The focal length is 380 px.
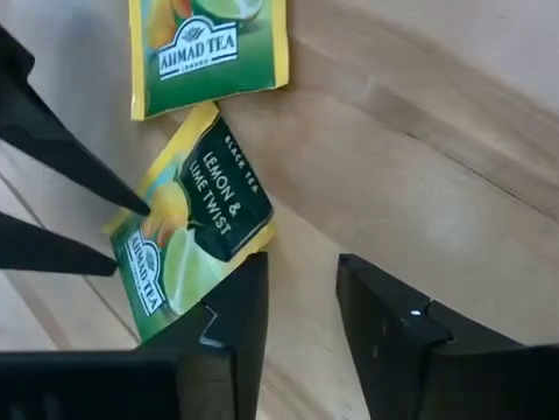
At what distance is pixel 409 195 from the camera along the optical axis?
0.099 m

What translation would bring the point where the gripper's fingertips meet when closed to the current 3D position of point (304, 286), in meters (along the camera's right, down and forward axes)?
(-0.002, 0.005, 0.005)

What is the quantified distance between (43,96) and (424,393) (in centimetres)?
19.3

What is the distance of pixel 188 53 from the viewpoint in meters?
0.124

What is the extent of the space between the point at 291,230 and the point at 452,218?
44 millimetres

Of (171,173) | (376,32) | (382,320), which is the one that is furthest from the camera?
(171,173)

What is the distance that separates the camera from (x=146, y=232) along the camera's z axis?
0.138 metres

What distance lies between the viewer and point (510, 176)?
88 millimetres

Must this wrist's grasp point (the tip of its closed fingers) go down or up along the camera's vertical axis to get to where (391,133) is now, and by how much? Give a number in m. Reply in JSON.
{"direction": "up", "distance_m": 0.038}

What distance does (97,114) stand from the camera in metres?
0.155

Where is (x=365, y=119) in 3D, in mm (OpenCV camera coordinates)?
(23, -25, 103)

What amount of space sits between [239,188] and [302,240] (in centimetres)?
2.5

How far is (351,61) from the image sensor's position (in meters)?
0.104

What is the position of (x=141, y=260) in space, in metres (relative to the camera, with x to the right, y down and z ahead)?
(-0.050, 0.018, 0.138)

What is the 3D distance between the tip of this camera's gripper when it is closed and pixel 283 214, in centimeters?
2.0

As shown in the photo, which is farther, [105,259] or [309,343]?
[105,259]

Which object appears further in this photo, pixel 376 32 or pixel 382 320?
pixel 376 32

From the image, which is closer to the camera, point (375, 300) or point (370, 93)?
point (375, 300)

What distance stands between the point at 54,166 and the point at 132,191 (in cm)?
2.6

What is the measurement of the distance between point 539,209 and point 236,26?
9.6 cm

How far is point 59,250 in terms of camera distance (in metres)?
0.130

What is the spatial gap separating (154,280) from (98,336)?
0.173 feet

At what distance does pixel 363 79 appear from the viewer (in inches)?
4.05

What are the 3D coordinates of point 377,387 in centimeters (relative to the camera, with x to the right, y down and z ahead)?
(2.1, 3.8, 8.1)

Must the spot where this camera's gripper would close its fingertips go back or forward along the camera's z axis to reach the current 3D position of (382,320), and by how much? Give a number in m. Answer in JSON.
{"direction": "back", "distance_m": 0.032}

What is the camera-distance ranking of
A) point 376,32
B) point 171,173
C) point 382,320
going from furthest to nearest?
point 171,173, point 376,32, point 382,320

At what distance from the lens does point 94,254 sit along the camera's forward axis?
0.136 meters
